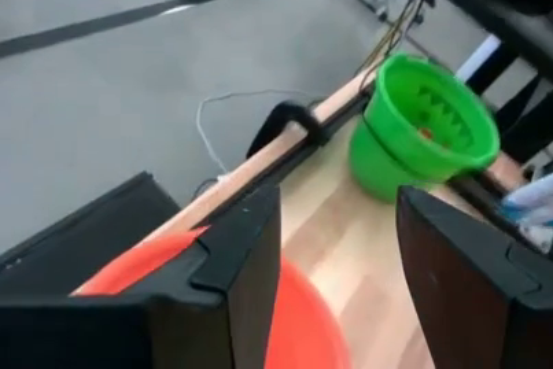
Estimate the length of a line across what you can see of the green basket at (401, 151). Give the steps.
Physical size ~ 14.7 cm
Opposite edges: (364, 114), (489, 164)
Apparent size = sqrt((489 - 364)**2 + (164 - 114)**2) = 135 px
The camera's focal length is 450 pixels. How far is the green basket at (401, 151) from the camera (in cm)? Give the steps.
Depth = focal length * physical size / apparent size = 450 * 14.7 / 135 = 49.0 cm
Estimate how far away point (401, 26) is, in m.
1.111
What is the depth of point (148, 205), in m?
0.811
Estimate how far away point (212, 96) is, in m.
1.778
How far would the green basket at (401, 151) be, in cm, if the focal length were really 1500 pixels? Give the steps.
Depth = focal length * physical size / apparent size = 1500 * 14.7 / 135 = 163.3 cm
